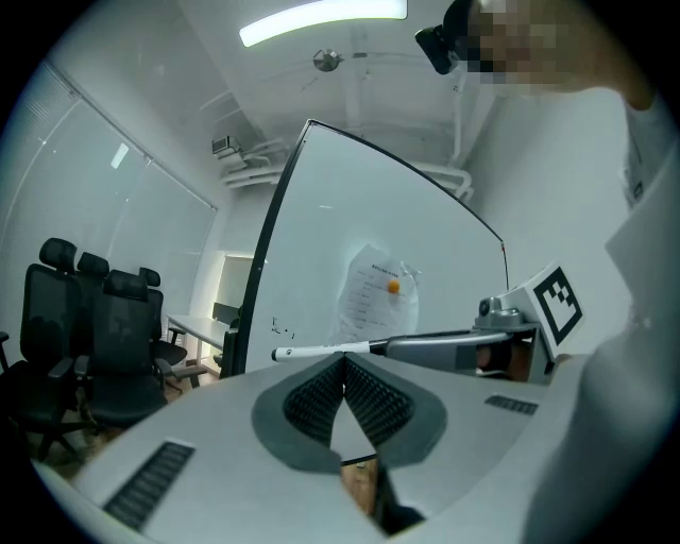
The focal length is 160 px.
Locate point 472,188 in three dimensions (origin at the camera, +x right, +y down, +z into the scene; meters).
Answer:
(1.614, -1.030, 1.492)

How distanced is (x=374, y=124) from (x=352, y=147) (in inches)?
82.62

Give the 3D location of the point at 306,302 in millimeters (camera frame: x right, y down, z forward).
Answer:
(-61, 54, 286)

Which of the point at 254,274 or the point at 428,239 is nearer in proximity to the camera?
the point at 254,274

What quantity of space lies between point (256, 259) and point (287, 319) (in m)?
0.119

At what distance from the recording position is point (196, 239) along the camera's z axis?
1.754 meters

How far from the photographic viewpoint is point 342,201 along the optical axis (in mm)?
347

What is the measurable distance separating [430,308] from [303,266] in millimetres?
345

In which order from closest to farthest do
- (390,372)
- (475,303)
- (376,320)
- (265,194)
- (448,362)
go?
(390,372), (448,362), (376,320), (475,303), (265,194)

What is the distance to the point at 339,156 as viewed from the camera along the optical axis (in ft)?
1.206

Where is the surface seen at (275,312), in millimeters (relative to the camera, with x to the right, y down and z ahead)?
(-112, 70, 265)

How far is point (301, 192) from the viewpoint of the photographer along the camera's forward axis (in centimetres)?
31.5

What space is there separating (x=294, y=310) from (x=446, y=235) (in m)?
0.517

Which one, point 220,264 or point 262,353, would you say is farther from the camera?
point 220,264

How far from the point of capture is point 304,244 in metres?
0.301

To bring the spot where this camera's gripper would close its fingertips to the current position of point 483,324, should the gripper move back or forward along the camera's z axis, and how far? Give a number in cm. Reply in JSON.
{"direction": "forward", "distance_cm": 2.6}

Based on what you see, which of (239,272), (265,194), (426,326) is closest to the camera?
(426,326)

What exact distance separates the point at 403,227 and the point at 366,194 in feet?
0.425

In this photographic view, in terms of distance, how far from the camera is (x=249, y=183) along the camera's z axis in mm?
2005

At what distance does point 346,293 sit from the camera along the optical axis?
0.313 m

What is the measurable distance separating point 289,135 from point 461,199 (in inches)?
104.50

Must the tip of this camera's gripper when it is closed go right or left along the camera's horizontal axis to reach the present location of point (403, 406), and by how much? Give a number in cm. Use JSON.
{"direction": "right", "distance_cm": 1.8}

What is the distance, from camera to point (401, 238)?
0.390 meters

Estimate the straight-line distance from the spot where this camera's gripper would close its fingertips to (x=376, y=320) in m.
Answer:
0.237

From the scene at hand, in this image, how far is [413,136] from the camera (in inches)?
67.10

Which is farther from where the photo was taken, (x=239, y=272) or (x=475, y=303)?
(x=239, y=272)

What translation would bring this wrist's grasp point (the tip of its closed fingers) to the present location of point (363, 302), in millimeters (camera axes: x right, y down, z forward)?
(42, 8, 216)
